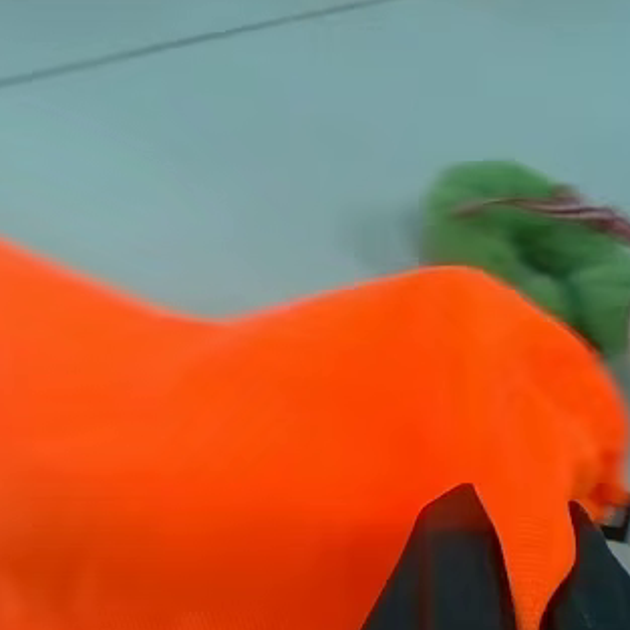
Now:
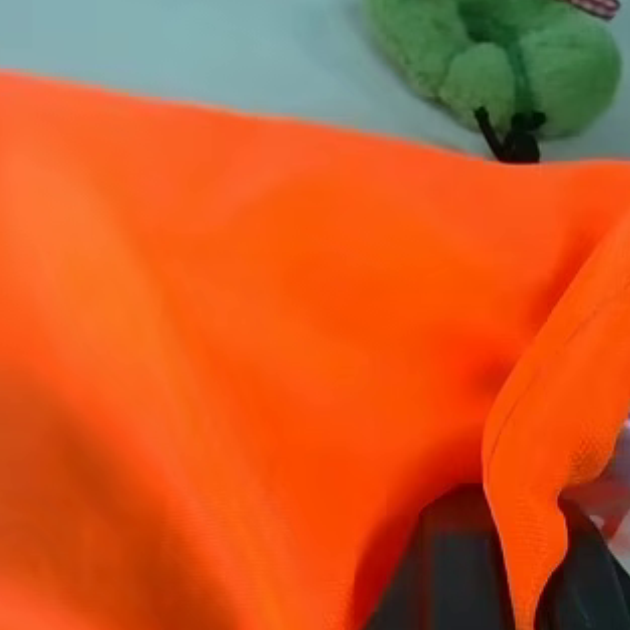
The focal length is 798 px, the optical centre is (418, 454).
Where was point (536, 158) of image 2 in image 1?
hidden
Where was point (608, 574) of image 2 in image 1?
on the gripper
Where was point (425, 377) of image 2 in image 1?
out of view
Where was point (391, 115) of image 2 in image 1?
hidden
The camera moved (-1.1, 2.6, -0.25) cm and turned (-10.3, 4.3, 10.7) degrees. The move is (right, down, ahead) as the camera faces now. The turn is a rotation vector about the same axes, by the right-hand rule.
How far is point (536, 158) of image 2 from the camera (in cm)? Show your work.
Same point in image 1: hidden, so can't triangulate
Depth by eye ≈ 21.6 cm
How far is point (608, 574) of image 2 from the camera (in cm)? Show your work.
Same point in image 1: it moves with the camera, so can't triangulate
Depth by eye ≈ 7.1 cm
